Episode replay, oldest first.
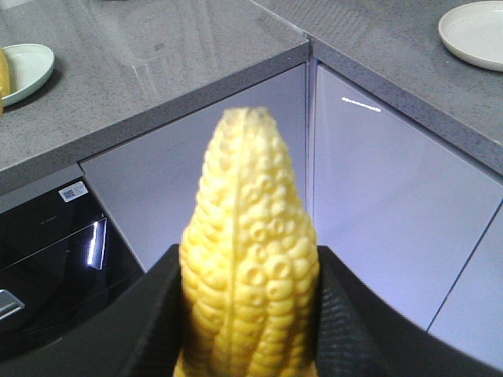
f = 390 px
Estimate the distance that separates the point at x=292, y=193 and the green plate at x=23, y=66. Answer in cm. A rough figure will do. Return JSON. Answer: {"estimate_cm": 85}
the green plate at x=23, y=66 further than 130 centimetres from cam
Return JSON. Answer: {"estimate": false}
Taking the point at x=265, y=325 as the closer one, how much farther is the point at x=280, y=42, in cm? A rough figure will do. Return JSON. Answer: {"estimate_cm": 63}
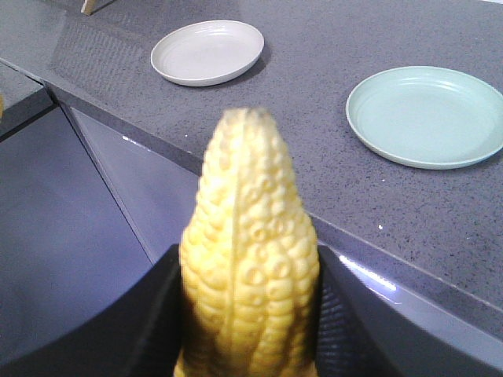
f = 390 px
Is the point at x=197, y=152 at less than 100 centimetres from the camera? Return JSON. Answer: {"estimate": true}
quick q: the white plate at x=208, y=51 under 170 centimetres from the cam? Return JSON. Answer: {"estimate": true}
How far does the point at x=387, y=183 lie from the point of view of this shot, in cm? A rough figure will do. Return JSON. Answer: {"estimate_cm": 48}
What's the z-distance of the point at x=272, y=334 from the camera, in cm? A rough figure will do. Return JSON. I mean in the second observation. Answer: {"estimate_cm": 9}
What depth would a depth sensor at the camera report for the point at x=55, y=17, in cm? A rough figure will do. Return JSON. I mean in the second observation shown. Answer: {"estimate_cm": 99}
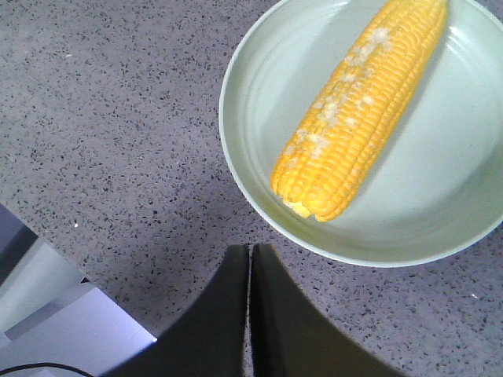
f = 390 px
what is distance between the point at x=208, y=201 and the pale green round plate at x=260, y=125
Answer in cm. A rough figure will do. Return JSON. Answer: {"estimate_cm": 6}
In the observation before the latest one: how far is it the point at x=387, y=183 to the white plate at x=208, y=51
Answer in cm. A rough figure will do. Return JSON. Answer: {"estimate_cm": 43}
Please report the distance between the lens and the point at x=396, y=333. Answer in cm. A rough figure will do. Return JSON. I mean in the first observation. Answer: {"estimate_cm": 7}
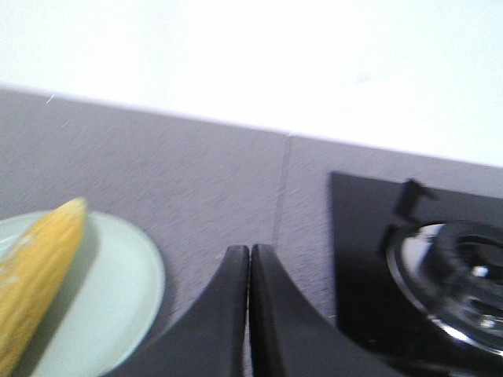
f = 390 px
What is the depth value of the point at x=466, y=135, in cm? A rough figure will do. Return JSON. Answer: {"estimate_cm": 58}
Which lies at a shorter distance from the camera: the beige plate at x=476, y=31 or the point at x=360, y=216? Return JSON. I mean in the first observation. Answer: {"estimate": "beige plate at x=476, y=31"}
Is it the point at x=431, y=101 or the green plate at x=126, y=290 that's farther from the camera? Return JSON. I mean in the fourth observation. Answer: {"estimate": "point at x=431, y=101"}
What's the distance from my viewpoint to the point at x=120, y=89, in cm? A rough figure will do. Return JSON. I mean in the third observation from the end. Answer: {"estimate_cm": 69}
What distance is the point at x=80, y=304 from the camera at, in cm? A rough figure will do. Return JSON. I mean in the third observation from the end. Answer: {"estimate_cm": 99}
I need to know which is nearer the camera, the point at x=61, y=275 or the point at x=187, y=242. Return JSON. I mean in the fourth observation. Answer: {"estimate": "point at x=61, y=275"}
